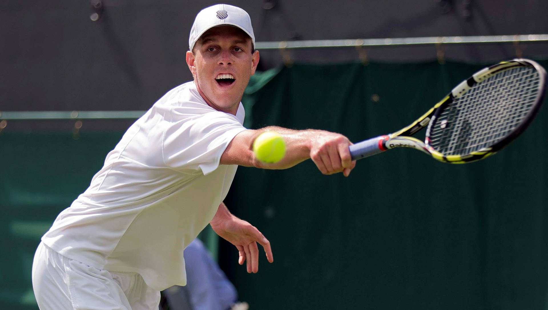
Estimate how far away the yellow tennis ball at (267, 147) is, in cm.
427.3
